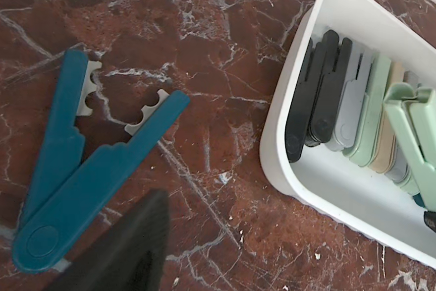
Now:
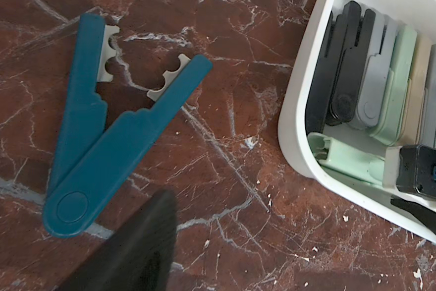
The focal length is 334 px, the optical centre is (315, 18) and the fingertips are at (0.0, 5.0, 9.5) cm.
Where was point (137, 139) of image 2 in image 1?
[112, 173]
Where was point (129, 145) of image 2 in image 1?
[104, 179]
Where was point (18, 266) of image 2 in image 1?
out of view
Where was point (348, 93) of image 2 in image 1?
[326, 116]
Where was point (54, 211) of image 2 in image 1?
[24, 245]
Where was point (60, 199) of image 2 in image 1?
[31, 232]
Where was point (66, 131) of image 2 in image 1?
[42, 163]
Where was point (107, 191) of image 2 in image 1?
[79, 226]
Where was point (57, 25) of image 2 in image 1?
[41, 60]
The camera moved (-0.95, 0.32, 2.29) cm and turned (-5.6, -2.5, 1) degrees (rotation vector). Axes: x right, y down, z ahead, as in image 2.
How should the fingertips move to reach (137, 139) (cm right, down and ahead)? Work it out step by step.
In image 1: (112, 173)
Lens distortion: small
Corrected for the turn = (112, 173) rotated by (5.6, 2.5, -1) degrees = (141, 135)
Disparity in x = 141 - 137 = 4 px, too small to triangulate
Depth ~ 23.9 cm
Right of the camera ~ -12.8 cm
Down from the camera ~ 8.2 cm
Offset = (right, down, depth) - fingertips = (-12.8, 8.2, 23.9) - (0.0, 5.0, 9.5) = (-12.8, 3.2, 14.4) cm
Would the fingertips close on that exact spot? no
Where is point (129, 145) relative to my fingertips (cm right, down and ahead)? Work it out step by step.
In image 1: (104, 179)
Lens distortion: small
Corrected for the turn = (104, 179) rotated by (5.6, 2.5, -1) degrees = (134, 140)
Disparity in x = 134 - 129 = 5 px, too small to triangulate
Depth ~ 23.6 cm
Right of the camera ~ -13.2 cm
Down from the camera ~ 8.5 cm
Offset = (right, down, depth) - fingertips = (-13.2, 8.5, 23.6) - (0.0, 5.0, 9.5) = (-13.2, 3.5, 14.1) cm
Would the fingertips close on that exact spot? no
